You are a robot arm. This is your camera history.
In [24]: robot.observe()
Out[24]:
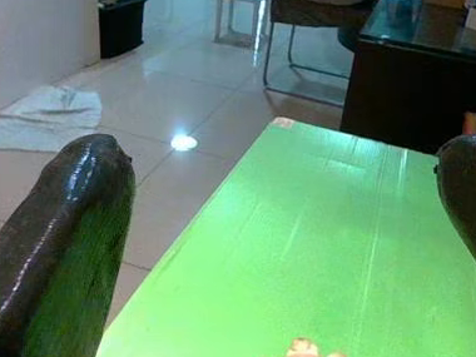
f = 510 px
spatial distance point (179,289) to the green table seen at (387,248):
17.8 cm
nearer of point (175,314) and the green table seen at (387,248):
Point (175,314)
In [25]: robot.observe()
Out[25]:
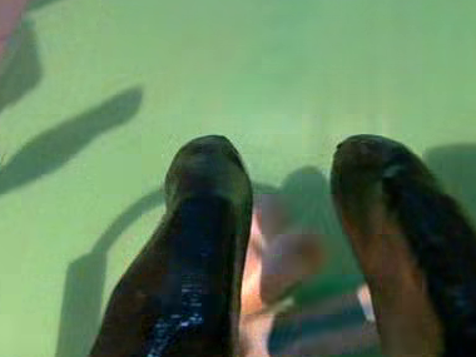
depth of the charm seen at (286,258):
12.7 cm
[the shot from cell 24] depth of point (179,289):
36.6 cm
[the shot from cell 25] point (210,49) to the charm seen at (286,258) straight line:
9.5 cm
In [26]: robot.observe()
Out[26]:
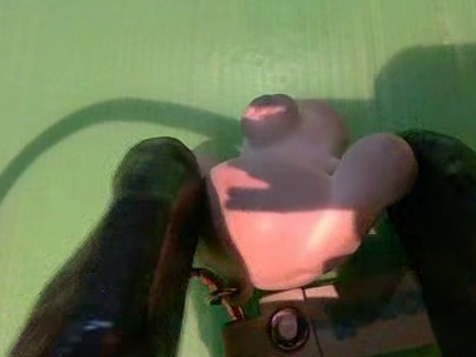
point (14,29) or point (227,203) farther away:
Point (14,29)
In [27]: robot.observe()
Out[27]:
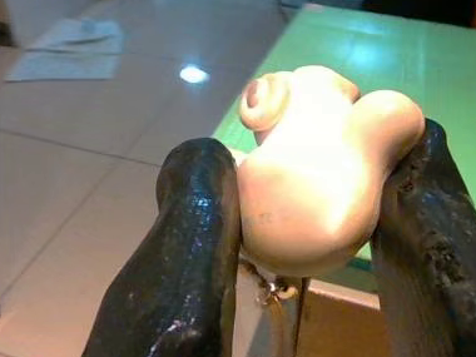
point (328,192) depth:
8.3 cm
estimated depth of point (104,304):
6.7 cm
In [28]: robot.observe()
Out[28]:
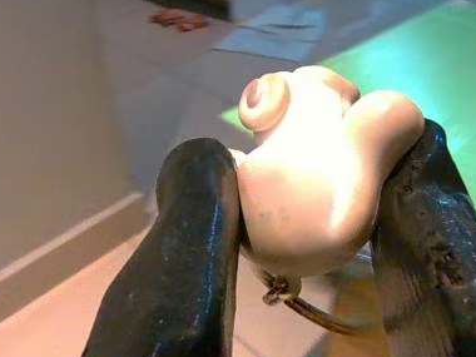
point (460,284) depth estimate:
6.0 cm
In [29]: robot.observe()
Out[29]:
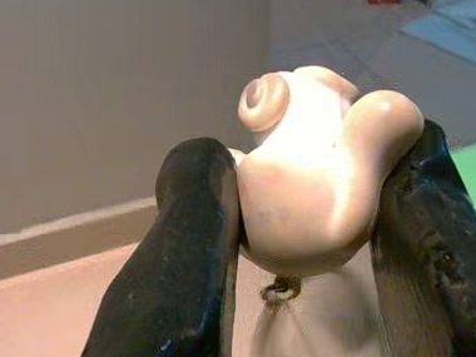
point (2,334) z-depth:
89.3 cm
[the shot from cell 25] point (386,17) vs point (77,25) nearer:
Point (386,17)
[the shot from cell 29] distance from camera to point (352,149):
8.5 cm
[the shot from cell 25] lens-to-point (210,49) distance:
19.0 cm
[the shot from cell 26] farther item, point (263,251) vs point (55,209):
Point (55,209)
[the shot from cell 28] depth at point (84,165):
97.3 cm
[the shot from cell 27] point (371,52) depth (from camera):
56.8 cm
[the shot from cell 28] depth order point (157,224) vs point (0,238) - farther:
Point (0,238)
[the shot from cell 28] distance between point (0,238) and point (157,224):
94.1 cm
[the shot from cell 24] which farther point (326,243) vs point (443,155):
Point (326,243)
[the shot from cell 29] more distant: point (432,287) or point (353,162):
Point (353,162)
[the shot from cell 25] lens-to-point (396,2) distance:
17.2 cm
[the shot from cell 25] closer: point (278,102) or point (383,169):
Point (383,169)
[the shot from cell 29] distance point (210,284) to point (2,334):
94.8 cm
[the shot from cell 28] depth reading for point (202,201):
7.5 cm
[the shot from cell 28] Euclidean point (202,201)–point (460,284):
3.6 cm
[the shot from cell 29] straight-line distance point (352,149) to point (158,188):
3.3 cm
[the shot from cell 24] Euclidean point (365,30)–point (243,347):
82.7 cm
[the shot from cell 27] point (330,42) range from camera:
58.7 cm
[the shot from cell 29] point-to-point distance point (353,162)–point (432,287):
2.7 cm
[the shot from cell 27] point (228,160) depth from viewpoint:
9.0 cm
